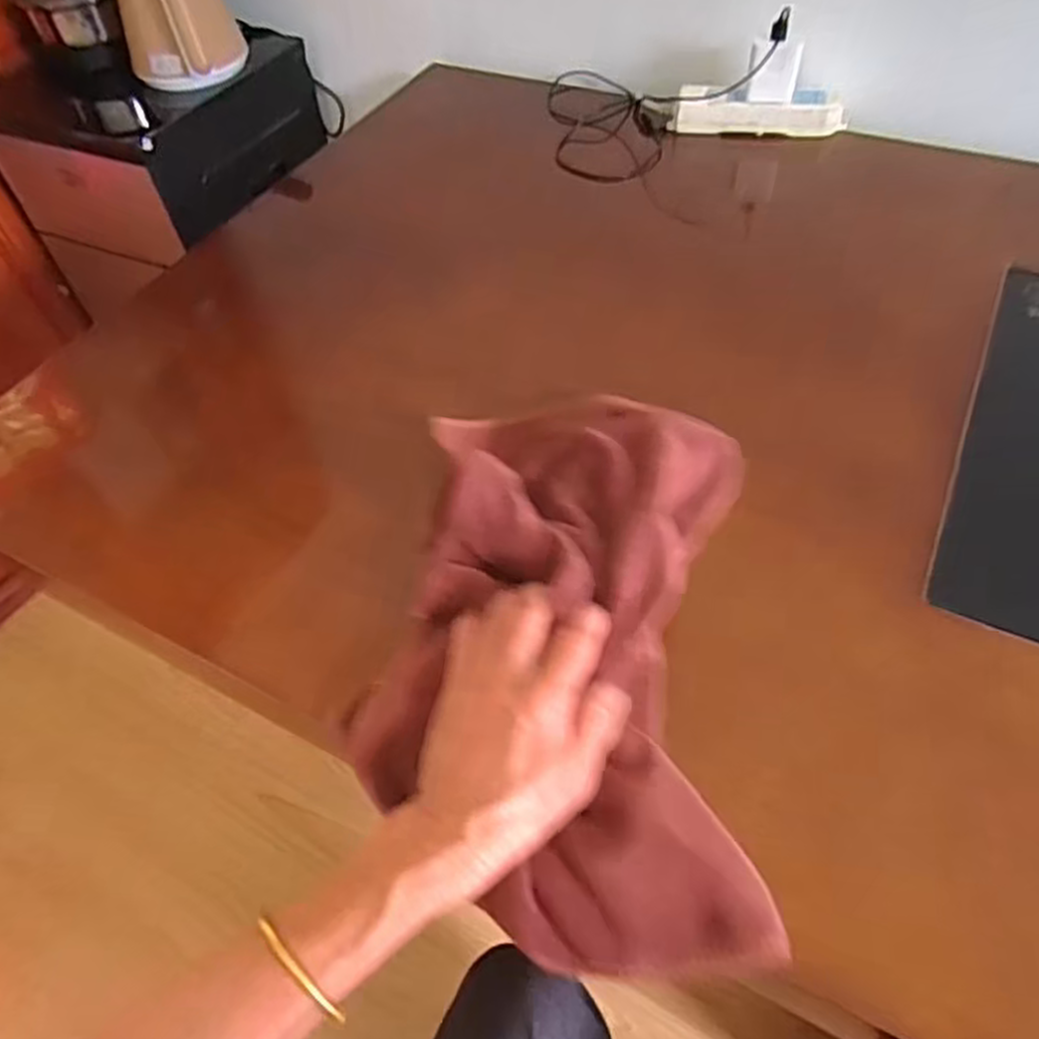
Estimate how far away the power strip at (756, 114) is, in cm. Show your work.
Edge pixels: (672, 110), (845, 115)
Physical span ≈ 18.6 cm
Span in the image = √((845 − 672)² + (115 − 110)²) = 173 px
Focal length ≈ 750 px
Depth = focal length × physical span ÷ span in the image = 750 × 18.6 ÷ 173 = 80.6 cm
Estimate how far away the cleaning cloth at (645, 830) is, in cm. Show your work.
Edge pixels: (580, 400), (580, 975)
Physical span ≈ 33.1 cm
Span in the image = 975 − 400 = 575 px
Depth = focal length × physical span ÷ span in the image = 750 × 33.1 ÷ 575 = 43.2 cm
